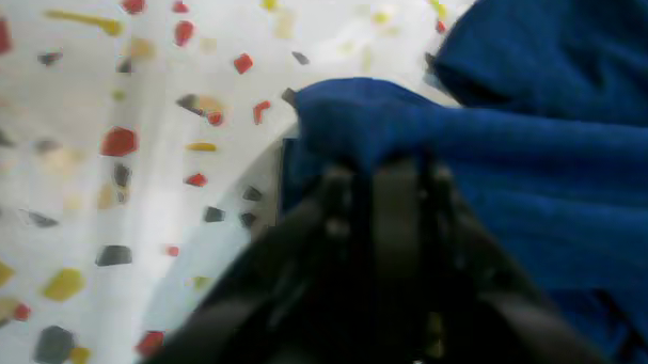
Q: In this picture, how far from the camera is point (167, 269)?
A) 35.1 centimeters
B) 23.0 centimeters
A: B
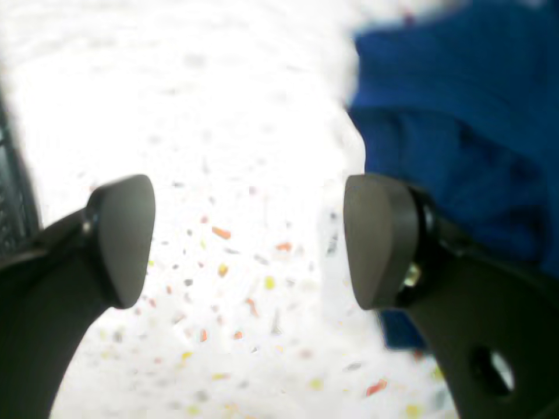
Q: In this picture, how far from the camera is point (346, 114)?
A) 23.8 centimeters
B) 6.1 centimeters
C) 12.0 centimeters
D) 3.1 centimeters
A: A
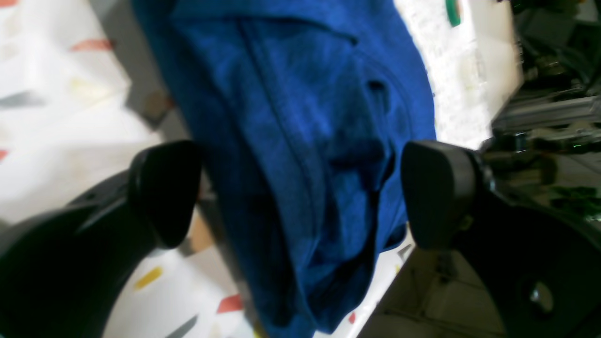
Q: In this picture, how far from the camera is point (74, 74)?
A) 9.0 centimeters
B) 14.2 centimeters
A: A
